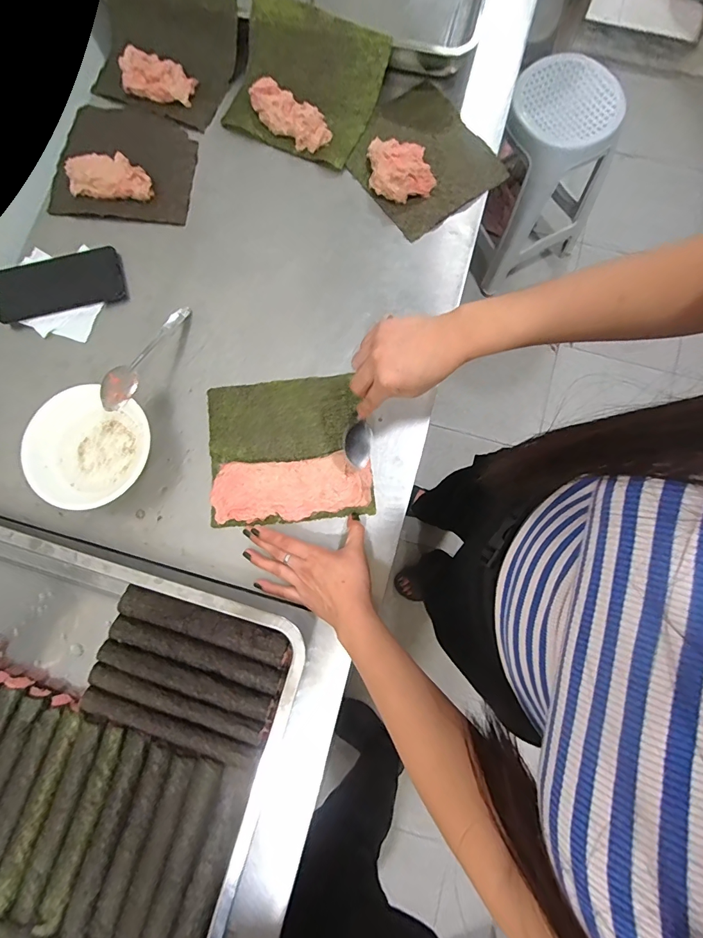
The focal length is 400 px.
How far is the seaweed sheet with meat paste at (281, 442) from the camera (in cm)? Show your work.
Edge pixels: (211, 461), (369, 462)
Real size across the line of sight ~ 19.7 cm
Size in the image = sqrt((369 - 211)**2 + (462 - 461)**2) = 158 px
Distance = focal length * real size / size in the image = 400 * 19.7 / 158 = 49.9 cm
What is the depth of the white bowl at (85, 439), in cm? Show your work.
Edge pixels: (20, 445), (150, 445)
Real size across the line of sight ~ 15.7 cm
Size in the image = 150 - 20 = 130 px
Distance = focal length * real size / size in the image = 400 * 15.7 / 130 = 48.3 cm
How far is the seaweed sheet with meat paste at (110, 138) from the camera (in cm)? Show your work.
Edge pixels: (58, 163), (197, 163)
Real size across the line of sight ~ 19.4 cm
Size in the image = 197 - 58 = 139 px
Distance = focal length * real size / size in the image = 400 * 19.4 / 139 = 55.8 cm
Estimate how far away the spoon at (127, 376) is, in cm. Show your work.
Edge pixels: (182, 308), (105, 410)
Real size across the line of sight ~ 16.2 cm
Size in the image = sqrt((182 - 105)**2 + (410 - 308)**2) = 128 px
Distance = focal length * real size / size in the image = 400 * 16.2 / 128 = 50.6 cm
